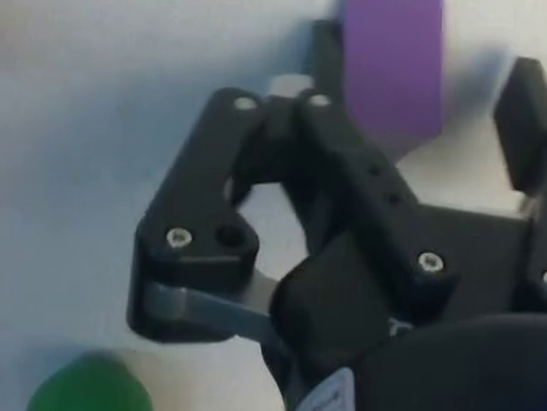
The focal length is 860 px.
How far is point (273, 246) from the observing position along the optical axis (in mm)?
293

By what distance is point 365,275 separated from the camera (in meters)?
0.145

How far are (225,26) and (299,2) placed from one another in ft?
0.072

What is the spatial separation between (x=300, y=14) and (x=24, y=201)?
10.5cm

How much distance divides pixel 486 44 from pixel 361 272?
13.3 centimetres

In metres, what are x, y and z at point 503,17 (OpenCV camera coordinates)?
(0.067, -0.054, 0.250)

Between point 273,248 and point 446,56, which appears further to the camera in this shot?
point 273,248

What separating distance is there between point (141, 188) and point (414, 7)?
0.101 metres

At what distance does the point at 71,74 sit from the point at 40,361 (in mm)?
118

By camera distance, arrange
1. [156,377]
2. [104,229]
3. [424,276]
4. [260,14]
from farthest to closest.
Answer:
1. [156,377]
2. [104,229]
3. [260,14]
4. [424,276]

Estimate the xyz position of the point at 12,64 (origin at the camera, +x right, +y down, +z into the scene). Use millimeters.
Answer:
(-73, -40, 246)

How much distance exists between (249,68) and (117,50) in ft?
0.124

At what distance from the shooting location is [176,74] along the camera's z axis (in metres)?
0.252

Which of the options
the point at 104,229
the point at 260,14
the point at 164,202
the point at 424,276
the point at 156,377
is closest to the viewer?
the point at 424,276

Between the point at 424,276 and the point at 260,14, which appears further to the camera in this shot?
the point at 260,14

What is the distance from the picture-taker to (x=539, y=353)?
0.114 m

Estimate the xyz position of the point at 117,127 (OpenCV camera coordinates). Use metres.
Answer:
(-0.047, -0.023, 0.261)

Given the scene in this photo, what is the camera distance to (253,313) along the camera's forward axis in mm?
150

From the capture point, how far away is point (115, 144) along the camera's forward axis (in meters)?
0.264

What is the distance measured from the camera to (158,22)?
242 millimetres

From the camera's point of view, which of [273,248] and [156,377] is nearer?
[273,248]

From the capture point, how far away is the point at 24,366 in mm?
317

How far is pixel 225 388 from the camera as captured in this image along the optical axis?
13.14 inches
